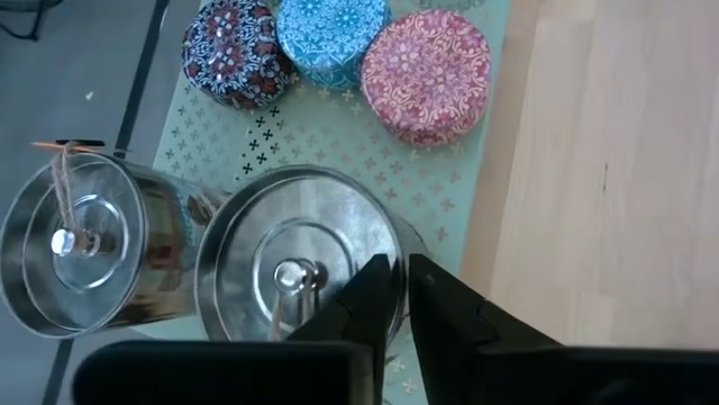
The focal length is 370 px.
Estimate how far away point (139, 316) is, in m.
0.15
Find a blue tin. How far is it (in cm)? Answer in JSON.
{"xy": [328, 28], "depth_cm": 19.2}
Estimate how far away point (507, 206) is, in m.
0.32
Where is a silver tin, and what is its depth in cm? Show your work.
Pixel: (108, 281)
Edge pixels: (80, 333), (128, 163)
Span in pixels = √((128 − 80)² + (333 − 163)²) = 177 px
True span ≈ 7.0 cm
Distance = focal length × true span ÷ span in pixels = 370 × 7.0 ÷ 177 = 14.6 cm
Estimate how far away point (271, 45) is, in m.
0.20
